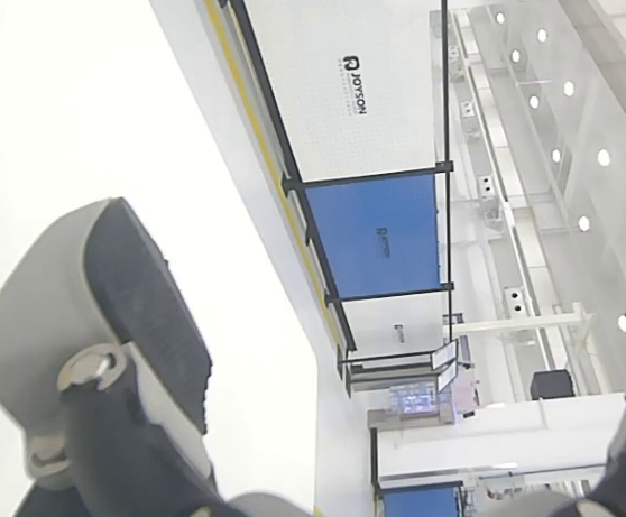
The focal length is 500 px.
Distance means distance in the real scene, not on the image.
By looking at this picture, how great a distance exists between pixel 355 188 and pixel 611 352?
3274 millimetres

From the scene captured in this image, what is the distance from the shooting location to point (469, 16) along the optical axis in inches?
209.94

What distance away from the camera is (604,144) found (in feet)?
14.81

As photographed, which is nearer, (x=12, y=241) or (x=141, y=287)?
(x=141, y=287)

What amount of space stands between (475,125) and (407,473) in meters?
3.73

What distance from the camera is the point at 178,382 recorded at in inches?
4.14

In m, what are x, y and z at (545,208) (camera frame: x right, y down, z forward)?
(2.698, -0.583, 5.308)

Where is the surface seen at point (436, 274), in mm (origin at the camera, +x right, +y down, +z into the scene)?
(743, 76, 2835)

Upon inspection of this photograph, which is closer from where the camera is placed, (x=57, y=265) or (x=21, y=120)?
(x=57, y=265)

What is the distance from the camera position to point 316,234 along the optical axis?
8.805 ft

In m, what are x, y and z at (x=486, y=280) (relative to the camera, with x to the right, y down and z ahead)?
(1.846, 0.212, 5.037)

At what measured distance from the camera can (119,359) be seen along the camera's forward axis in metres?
0.09

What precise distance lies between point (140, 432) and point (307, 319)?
271.8 centimetres

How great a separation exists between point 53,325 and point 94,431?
0.02 m

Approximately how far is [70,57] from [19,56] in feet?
0.14

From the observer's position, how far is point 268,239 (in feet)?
7.35

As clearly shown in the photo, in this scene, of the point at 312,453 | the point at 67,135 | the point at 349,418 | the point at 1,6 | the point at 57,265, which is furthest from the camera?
the point at 349,418

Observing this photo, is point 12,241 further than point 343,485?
No

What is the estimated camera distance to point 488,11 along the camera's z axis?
5.27 meters

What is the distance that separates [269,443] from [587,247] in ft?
16.88

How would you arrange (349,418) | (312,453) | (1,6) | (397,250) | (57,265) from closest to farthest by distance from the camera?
(57,265) → (1,6) → (312,453) → (397,250) → (349,418)

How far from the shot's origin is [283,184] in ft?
8.08

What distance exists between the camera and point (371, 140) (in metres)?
2.18
